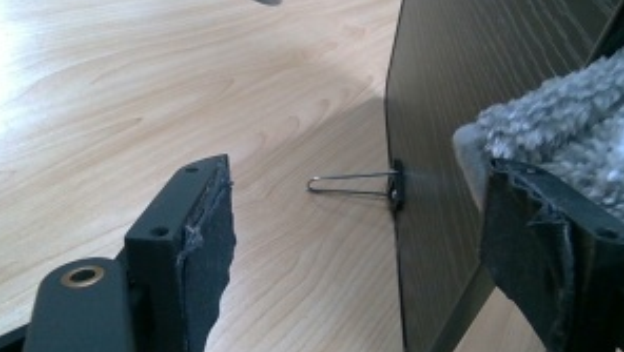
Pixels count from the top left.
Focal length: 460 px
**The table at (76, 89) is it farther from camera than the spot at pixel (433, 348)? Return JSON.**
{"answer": true}

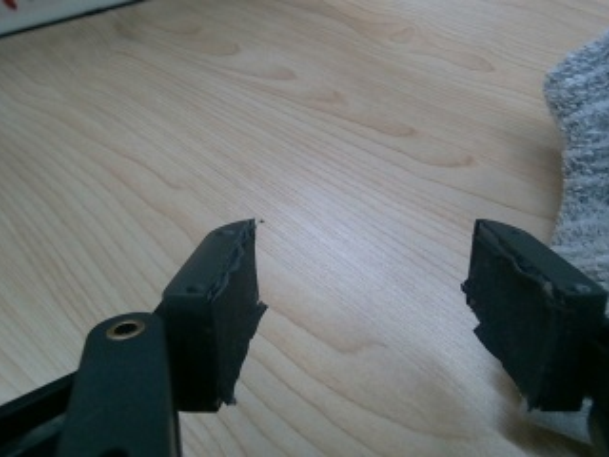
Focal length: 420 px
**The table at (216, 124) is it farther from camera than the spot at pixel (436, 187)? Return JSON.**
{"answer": true}

